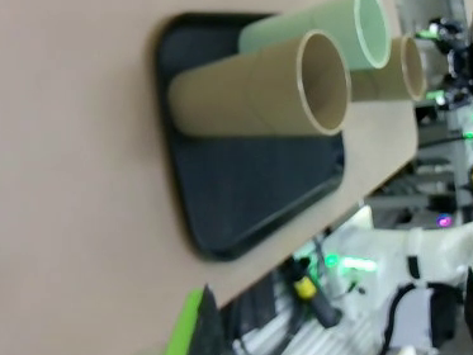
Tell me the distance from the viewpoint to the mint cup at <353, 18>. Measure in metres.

0.447 metres

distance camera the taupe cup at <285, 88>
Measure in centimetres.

35.0 centimetres

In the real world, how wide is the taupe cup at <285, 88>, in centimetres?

7.1 centimetres

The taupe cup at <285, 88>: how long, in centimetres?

16.6 centimetres

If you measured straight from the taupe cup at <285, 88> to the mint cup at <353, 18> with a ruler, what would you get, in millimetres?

138 millimetres

